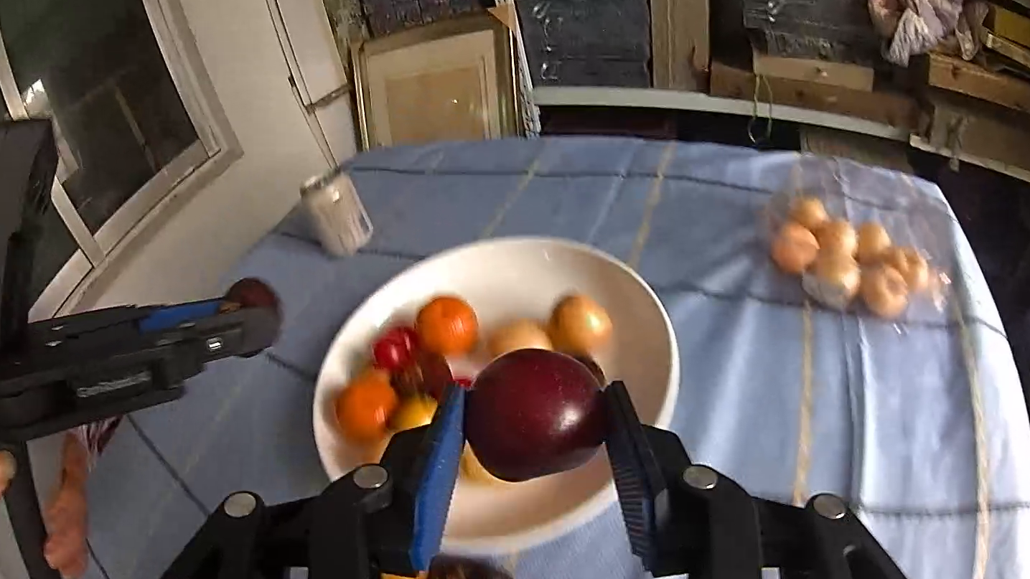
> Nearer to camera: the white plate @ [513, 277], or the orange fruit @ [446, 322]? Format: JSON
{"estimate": "orange fruit"}
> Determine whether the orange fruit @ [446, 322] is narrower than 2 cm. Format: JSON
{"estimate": false}
